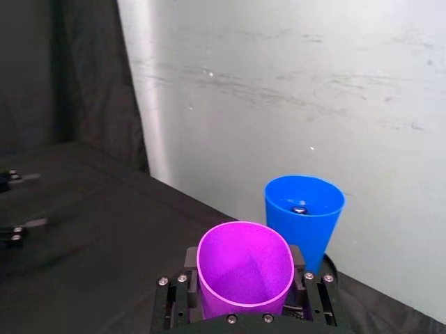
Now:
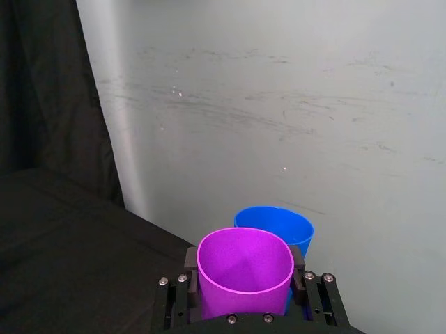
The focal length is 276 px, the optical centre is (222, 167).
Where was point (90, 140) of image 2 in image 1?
[122, 118]
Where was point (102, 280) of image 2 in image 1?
[141, 238]
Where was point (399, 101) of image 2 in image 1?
[436, 80]
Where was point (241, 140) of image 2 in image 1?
[270, 120]
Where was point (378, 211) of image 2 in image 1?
[405, 192]
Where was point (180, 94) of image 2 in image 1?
[210, 74]
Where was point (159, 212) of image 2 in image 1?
[184, 191]
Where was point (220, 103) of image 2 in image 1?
[250, 83]
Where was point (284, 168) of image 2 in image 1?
[312, 147]
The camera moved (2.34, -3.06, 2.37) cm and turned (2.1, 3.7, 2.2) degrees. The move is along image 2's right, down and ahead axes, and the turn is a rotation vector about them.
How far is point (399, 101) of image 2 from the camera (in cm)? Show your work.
Match in image 1: (436, 80)
Lens distortion: small
With the camera's turn undone = (436, 80) rotated by (-2.1, -3.7, -2.2) degrees = (404, 87)
Shift in y = 87 - 101 = -14 px
Pixels from centre = 87 - 167 = -80 px
Depth = (focal length · move down - pixels from centre · move ahead) / shift = (276 · (-3.06) - (-80) · 2.37) / (-14) = (-844.56 - (-189.6)) / (-14) = -654.96 / (-14) = 46.8 cm
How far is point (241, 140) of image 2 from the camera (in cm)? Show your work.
Match in image 1: (270, 120)
Lens distortion: small
With the camera's turn undone = (270, 120) rotated by (-2.1, -3.7, -2.2) degrees = (250, 129)
Shift in y = 129 - 140 = -11 px
Pixels from centre = 129 - 167 = -38 px
Depth = (focal length · move down - pixels from centre · move ahead) / shift = (276 · (-3.06) - (-38) · 2.37) / (-11) = (-844.56 - (-90.06)) / (-11) = -754.5 / (-11) = 68.6 cm
